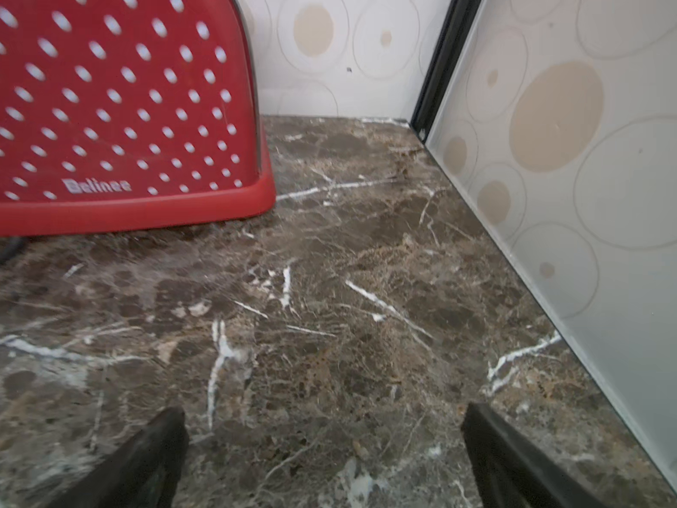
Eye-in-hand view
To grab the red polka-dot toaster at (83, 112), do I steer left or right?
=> left
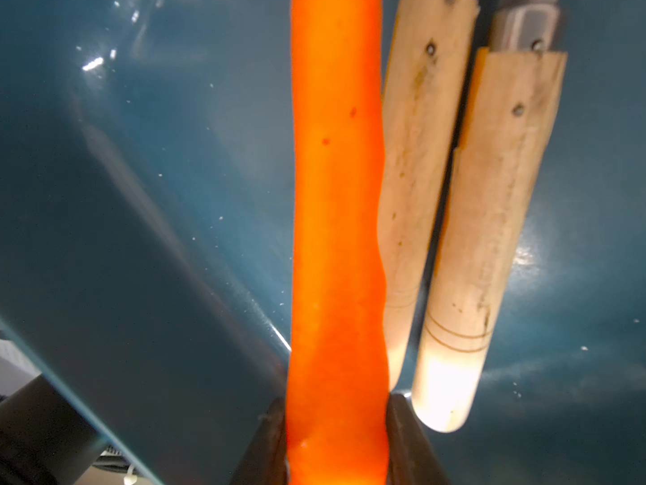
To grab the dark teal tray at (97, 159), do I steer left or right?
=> left
